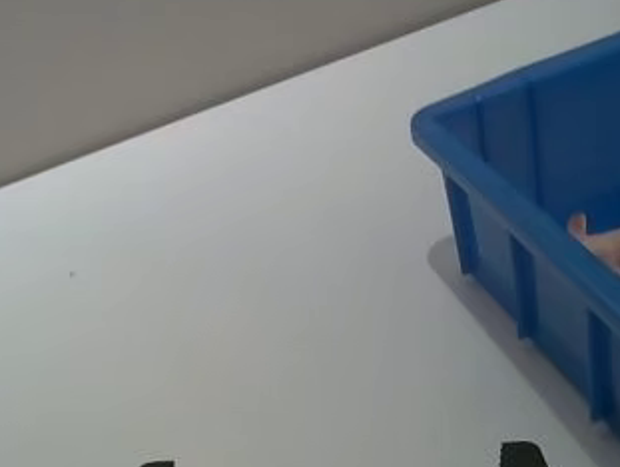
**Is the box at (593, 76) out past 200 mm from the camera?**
yes

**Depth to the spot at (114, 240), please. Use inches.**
16 in

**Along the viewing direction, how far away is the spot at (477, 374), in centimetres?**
28 cm

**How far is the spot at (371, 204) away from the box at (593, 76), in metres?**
0.12 m

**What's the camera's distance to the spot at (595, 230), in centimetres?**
32 cm

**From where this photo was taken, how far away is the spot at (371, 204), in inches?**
15 in

